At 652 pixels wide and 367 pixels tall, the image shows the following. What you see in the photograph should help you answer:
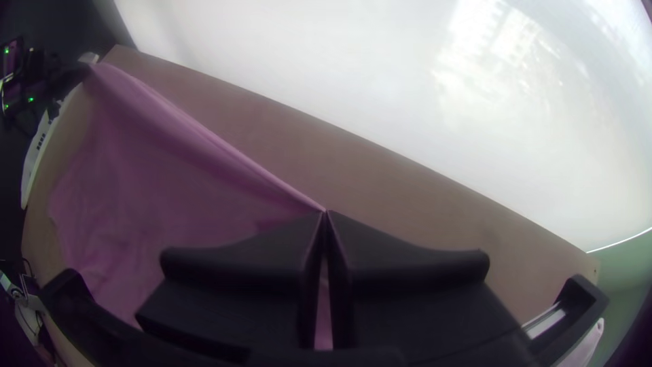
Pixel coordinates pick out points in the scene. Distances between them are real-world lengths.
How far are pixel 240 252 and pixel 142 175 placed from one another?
27.2 cm

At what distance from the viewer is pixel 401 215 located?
21.0 cm

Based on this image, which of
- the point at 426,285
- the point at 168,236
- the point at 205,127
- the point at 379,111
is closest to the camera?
the point at 426,285

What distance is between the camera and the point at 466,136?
29.9 cm

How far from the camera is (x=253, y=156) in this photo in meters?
0.24

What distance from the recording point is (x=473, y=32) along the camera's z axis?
199 mm

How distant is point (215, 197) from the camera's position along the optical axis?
222mm

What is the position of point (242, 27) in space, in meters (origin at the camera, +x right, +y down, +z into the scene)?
(-0.151, -0.231, 0.356)

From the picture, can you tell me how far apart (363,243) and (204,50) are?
550mm

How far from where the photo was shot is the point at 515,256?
0.592ft

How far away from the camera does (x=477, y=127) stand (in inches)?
11.07

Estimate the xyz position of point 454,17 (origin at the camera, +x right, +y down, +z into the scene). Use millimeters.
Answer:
(142, -154, 198)

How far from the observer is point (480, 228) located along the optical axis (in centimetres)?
19.9

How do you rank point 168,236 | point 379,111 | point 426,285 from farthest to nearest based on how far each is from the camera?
point 379,111, point 168,236, point 426,285

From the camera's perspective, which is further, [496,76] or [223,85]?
[223,85]

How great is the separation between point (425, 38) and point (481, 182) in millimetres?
252

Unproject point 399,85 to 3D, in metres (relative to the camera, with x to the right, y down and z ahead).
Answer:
(0.102, -0.098, 0.306)

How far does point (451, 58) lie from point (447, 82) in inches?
1.40

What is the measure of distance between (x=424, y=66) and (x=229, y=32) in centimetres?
34.9

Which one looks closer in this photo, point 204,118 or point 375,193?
point 375,193

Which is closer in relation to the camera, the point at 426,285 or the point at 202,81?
the point at 426,285

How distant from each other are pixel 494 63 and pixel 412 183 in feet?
0.59

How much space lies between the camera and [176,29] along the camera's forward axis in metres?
0.44
